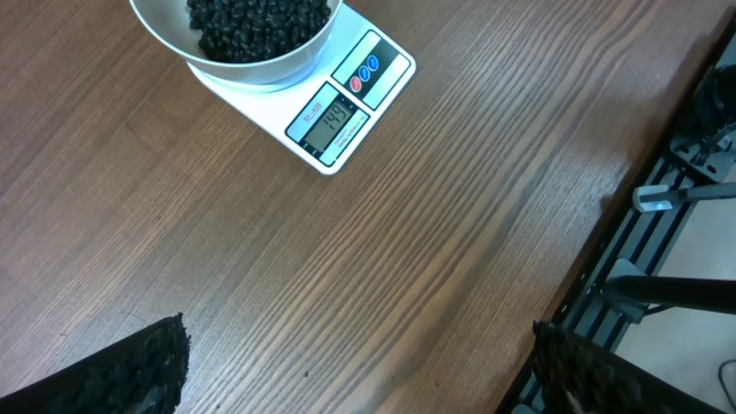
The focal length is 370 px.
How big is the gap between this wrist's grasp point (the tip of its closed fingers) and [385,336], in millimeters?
274

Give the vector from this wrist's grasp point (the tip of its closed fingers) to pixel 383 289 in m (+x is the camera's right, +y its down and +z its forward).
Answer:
(0.014, 0.044, 0.265)

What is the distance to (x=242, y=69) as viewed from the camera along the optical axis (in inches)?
10.87

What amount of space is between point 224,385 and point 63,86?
32.4 cm

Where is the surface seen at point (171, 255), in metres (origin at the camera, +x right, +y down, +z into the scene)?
(-0.184, 0.044, 0.346)

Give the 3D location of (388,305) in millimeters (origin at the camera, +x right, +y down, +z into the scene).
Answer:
(18, 93, 359)

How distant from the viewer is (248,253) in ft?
1.157

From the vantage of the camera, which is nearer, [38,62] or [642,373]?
[642,373]

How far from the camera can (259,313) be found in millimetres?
346

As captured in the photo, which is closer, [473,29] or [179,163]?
[179,163]

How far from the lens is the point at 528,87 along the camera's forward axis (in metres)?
0.406

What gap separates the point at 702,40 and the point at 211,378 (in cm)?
64.8

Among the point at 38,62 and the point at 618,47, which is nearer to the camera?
the point at 38,62

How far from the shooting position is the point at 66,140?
0.351 meters

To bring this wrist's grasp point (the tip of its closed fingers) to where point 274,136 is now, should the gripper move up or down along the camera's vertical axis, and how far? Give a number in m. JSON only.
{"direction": "up", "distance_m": 0.101}

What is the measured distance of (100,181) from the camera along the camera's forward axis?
0.349 m

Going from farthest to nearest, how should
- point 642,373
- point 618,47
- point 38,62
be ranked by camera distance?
point 618,47 > point 38,62 > point 642,373

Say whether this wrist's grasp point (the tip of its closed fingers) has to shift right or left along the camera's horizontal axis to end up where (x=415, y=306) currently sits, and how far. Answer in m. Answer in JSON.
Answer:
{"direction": "right", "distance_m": 0.046}

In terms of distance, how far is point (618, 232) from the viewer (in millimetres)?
377

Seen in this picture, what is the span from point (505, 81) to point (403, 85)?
118mm

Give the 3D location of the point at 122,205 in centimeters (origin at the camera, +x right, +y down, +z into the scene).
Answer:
(-23.2, -0.3, 34.8)

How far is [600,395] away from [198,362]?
346 millimetres

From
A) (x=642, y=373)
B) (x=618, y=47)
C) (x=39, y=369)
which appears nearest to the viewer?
(x=642, y=373)

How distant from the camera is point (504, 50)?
409 mm

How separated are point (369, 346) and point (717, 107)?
43.4cm

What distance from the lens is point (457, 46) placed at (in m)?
0.404

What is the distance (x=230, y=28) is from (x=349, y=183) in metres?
0.173
